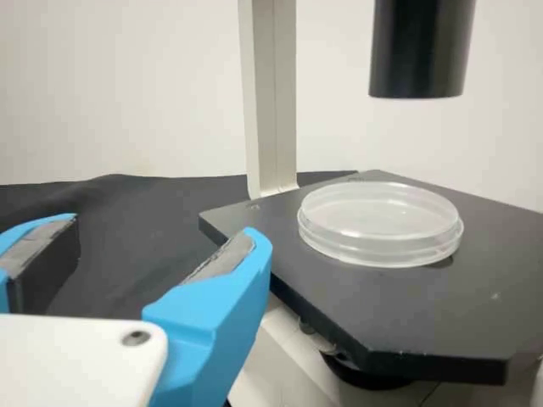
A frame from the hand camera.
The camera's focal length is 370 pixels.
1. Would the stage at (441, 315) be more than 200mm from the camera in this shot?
No.
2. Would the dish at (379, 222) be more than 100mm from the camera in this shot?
Yes.
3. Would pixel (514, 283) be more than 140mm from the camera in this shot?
Yes.
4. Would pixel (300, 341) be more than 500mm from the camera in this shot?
No.
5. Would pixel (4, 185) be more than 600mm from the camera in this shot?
Yes.
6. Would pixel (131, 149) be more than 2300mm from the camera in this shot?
No.
